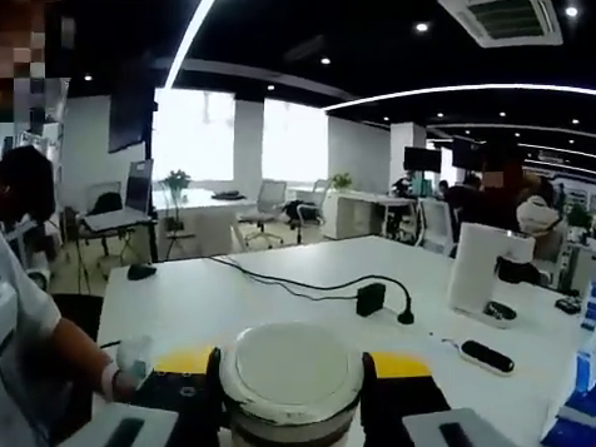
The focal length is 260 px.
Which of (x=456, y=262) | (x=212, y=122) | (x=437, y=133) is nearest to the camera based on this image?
(x=456, y=262)

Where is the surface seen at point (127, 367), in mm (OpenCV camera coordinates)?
(-153, 129, 175)

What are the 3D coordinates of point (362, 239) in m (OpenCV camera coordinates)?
(0.311, 0.077, 1.249)

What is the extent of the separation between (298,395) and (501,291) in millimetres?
877

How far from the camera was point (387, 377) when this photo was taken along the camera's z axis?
0.079 metres

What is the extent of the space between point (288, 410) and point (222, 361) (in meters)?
0.034

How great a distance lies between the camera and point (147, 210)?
990 millimetres

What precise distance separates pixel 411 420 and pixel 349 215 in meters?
4.283

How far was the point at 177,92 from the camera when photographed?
4184 mm

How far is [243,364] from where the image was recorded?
0.086 meters

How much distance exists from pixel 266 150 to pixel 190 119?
1734 mm

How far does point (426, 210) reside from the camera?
7.869 feet

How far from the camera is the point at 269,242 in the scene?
3702 millimetres

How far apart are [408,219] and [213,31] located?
4.228 m

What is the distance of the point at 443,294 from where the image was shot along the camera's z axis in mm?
645

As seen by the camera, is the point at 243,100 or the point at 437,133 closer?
the point at 243,100

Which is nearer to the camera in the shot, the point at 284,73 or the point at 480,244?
the point at 480,244

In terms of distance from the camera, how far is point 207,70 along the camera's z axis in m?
3.876

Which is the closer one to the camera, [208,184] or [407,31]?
[407,31]

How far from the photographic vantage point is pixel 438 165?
3.705 meters

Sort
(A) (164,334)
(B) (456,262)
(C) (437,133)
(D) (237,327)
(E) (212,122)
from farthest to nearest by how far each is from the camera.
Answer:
(C) (437,133)
(E) (212,122)
(B) (456,262)
(D) (237,327)
(A) (164,334)

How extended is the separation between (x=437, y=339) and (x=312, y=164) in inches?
228.48

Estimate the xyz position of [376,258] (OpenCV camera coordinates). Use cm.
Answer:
(29.8, 13.1, 97.0)
